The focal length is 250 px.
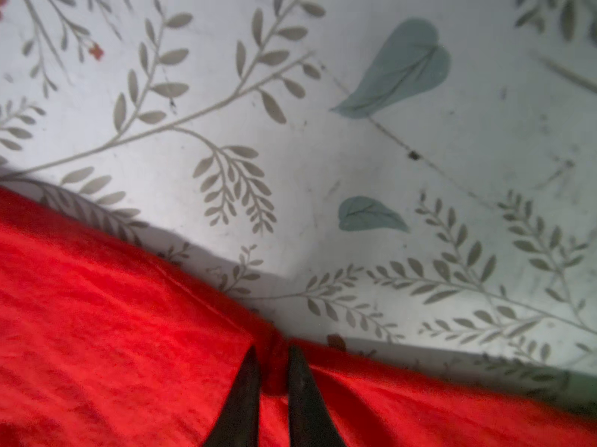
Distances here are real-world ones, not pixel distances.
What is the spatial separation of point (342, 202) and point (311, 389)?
0.172 feet

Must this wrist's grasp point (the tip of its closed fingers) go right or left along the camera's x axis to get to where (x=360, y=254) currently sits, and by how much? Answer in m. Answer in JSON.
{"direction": "right", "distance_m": 0.030}

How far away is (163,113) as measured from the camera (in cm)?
7.3

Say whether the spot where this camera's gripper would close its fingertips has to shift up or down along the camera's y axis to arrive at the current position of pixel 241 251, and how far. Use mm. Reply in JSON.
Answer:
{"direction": "up", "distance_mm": 39}

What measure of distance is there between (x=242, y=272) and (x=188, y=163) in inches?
1.55

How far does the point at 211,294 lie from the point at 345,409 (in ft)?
0.225

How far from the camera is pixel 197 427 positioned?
0.104 meters

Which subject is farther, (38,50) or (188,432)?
(188,432)

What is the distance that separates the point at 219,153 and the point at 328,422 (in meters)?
0.075

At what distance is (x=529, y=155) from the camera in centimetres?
8.0

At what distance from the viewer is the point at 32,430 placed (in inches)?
4.12

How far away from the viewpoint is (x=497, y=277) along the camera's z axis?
0.092 m

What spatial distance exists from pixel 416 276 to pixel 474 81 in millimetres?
57

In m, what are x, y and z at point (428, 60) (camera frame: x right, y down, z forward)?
(0.035, -0.042, 0.072)

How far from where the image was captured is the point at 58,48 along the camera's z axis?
6.6 centimetres

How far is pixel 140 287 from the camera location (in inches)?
3.26

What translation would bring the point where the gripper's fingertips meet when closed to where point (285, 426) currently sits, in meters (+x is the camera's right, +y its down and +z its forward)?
(0.004, 0.030, 0.011)

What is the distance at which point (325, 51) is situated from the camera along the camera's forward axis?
7.0 cm

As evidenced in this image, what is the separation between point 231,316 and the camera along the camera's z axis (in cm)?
8.7

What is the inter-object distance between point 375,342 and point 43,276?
0.408 ft

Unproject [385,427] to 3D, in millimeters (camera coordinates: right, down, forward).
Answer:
(35, 77, 106)

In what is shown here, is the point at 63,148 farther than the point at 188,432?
No

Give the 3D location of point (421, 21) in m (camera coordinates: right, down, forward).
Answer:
(0.032, -0.050, 0.069)

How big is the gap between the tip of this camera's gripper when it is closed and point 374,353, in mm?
39

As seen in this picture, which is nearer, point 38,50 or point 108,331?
point 38,50
